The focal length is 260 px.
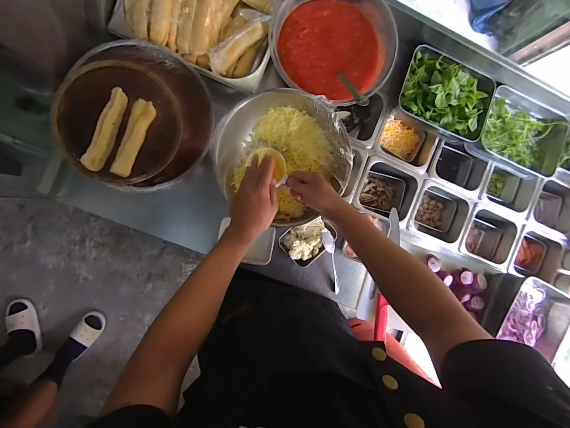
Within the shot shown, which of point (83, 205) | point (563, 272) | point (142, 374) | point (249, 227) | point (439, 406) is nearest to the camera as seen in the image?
point (439, 406)

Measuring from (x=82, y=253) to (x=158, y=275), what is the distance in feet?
1.303

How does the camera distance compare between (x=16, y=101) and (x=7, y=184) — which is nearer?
(x=16, y=101)

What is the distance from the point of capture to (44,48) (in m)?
0.514

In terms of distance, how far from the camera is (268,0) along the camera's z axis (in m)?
0.673

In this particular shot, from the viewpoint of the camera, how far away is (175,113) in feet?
1.838

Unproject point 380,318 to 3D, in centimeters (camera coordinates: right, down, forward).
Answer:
(26.4, 28.7, 72.9)

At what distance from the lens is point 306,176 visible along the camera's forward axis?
57.4cm

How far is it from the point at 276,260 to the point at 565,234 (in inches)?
37.09

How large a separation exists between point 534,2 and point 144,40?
1999mm

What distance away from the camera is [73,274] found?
53.56 inches

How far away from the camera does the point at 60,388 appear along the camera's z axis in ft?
4.002

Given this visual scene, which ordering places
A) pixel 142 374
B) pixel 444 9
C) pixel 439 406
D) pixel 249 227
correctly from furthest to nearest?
pixel 444 9 > pixel 249 227 > pixel 142 374 > pixel 439 406

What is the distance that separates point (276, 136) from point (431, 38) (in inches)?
19.62

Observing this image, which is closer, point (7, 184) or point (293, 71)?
point (293, 71)

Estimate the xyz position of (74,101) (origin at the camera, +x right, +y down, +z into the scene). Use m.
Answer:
(-0.430, -0.231, 0.542)

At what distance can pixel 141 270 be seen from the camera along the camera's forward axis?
142.6 cm

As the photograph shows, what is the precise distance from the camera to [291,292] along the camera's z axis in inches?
26.46

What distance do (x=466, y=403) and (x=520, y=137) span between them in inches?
33.24

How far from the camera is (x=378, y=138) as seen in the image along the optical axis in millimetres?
733

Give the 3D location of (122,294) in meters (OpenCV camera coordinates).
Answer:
(-0.883, 0.437, 1.442)

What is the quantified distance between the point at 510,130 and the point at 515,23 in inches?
50.69

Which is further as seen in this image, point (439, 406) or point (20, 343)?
point (20, 343)
